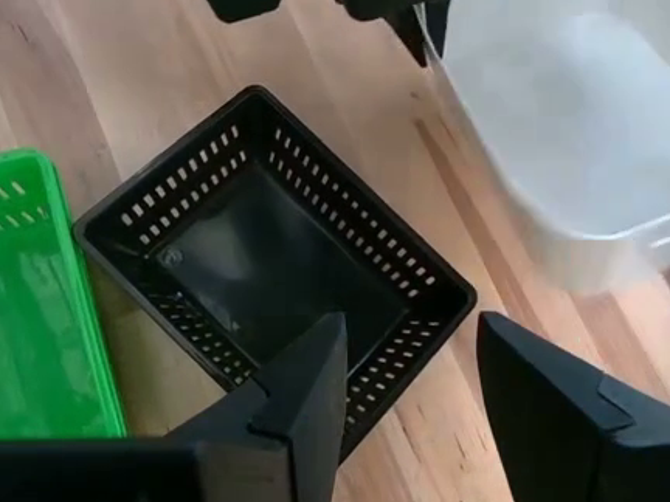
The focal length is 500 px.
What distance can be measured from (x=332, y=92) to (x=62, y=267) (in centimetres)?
18.9

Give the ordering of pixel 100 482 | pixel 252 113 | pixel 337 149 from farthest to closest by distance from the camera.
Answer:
pixel 337 149, pixel 252 113, pixel 100 482

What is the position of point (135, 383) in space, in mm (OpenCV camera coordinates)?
(-103, 69, 269)

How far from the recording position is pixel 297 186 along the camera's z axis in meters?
0.30

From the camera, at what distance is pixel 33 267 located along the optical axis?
10.82 inches

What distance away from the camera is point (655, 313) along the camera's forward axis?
320mm

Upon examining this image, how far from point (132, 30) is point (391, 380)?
263 mm

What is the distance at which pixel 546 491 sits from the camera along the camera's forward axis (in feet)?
0.24

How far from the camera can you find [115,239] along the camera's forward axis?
25.5cm

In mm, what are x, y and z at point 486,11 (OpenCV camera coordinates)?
(92, -146, 298)

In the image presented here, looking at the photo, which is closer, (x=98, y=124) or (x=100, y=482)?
(x=100, y=482)

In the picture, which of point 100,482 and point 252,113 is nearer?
point 100,482

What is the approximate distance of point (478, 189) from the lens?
0.33 metres

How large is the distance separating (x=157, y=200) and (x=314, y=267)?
0.09m

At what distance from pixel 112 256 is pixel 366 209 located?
0.13 meters

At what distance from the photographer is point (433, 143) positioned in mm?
329

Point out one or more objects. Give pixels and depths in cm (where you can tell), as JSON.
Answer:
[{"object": "white basket", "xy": [608, 138]}, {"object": "black basket", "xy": [276, 270], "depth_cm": 29.3}]

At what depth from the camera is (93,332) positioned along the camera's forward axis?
0.23 metres
